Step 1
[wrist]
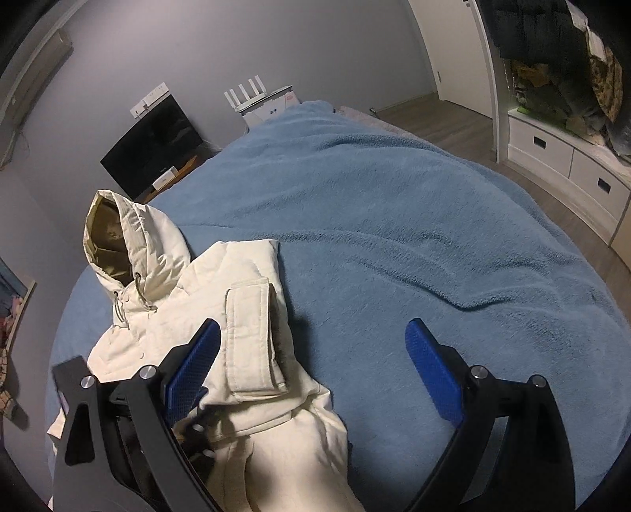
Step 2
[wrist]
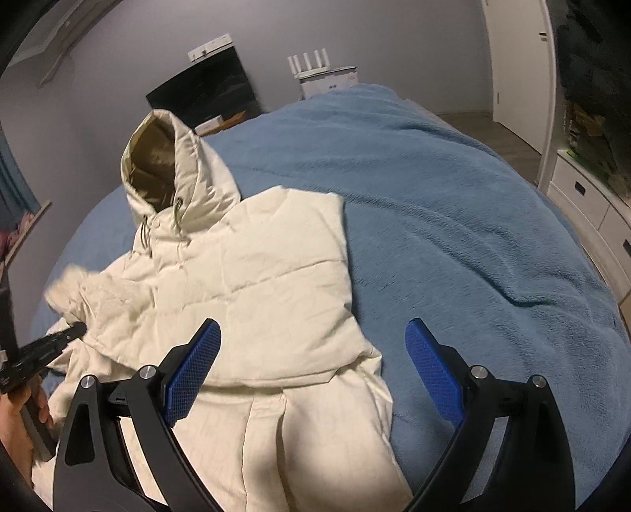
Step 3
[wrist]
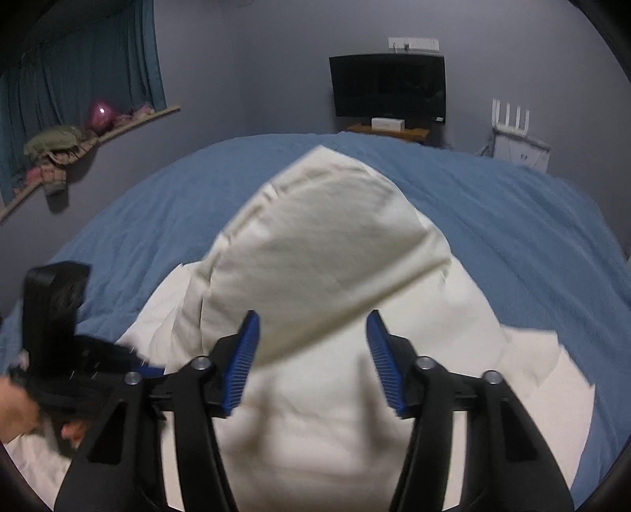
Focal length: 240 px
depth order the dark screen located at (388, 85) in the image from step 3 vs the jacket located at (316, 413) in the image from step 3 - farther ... the dark screen
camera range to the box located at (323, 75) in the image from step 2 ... 1199 mm
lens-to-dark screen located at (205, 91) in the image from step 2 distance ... 1210 mm
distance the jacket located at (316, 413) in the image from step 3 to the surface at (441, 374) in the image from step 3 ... 105 mm
